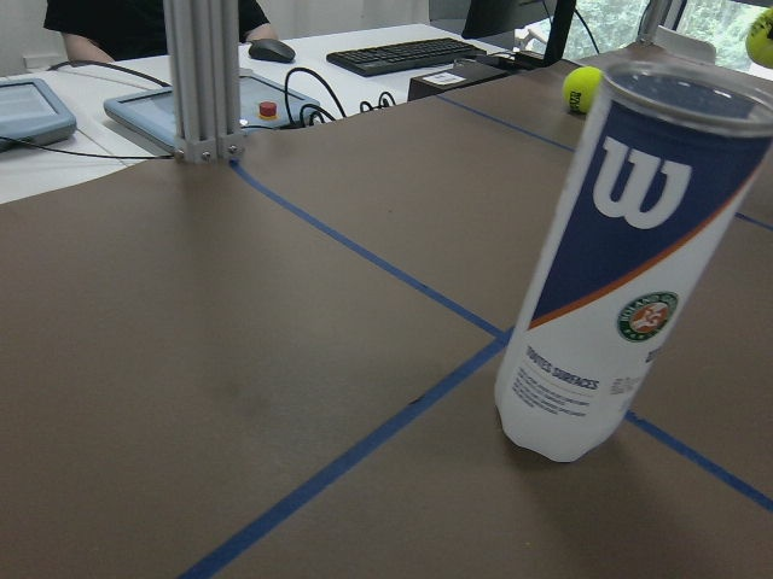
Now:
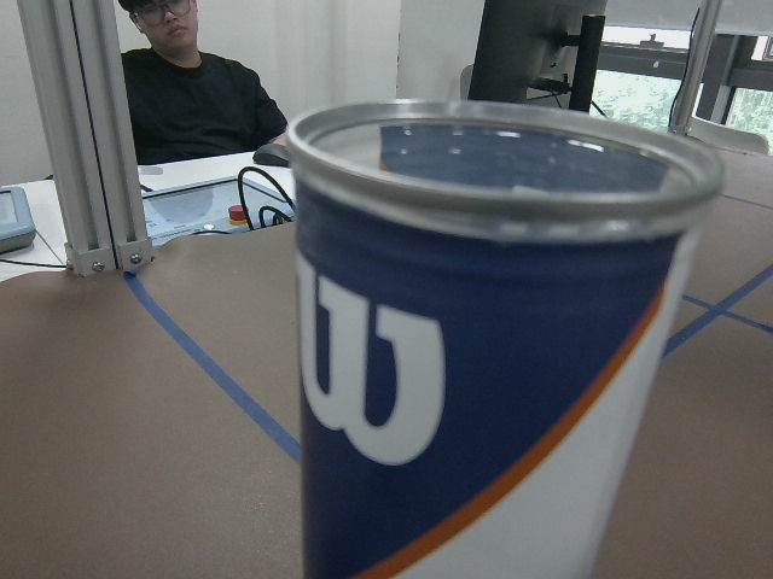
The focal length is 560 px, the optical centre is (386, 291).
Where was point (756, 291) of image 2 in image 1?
hidden
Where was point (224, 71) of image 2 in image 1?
out of view
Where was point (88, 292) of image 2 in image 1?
[202, 176]
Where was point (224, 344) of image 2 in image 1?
[333, 217]
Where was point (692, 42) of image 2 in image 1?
out of view
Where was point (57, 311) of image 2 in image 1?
[186, 191]
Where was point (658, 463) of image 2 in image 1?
hidden
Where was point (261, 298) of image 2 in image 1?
[345, 183]
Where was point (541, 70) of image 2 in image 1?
out of view
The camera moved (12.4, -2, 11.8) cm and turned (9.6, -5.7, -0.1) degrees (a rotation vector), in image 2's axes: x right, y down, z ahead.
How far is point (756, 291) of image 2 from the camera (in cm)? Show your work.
In image 1: hidden, so can't triangulate
Depth ≈ 54.6 cm
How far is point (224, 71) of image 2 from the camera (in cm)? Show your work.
In image 1: out of view, so can't triangulate
Depth ≈ 159.4 cm
